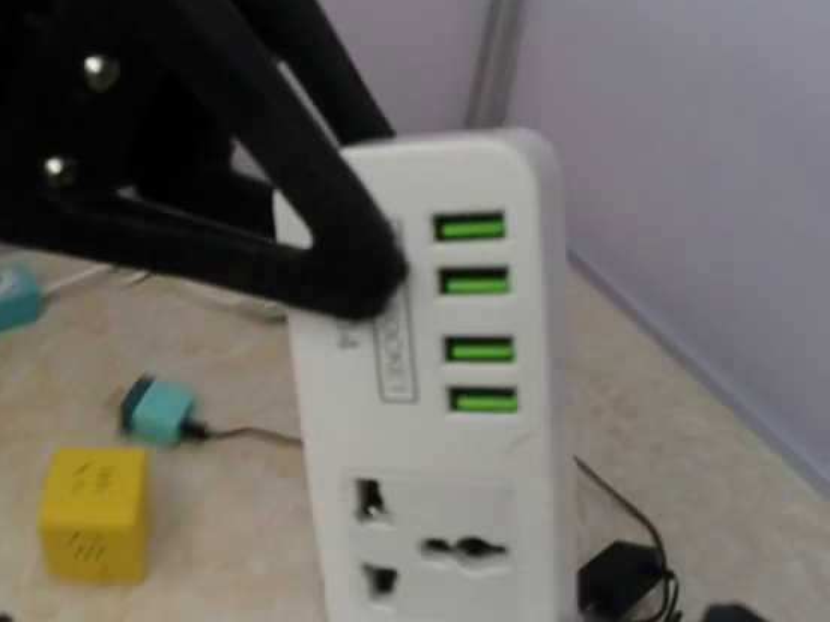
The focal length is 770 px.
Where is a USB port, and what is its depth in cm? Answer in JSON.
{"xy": [454, 227], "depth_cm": 13.1}
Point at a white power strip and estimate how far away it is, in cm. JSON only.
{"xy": [433, 404], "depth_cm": 13.7}
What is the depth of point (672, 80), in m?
0.670
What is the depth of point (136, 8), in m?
0.122
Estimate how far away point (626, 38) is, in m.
0.711
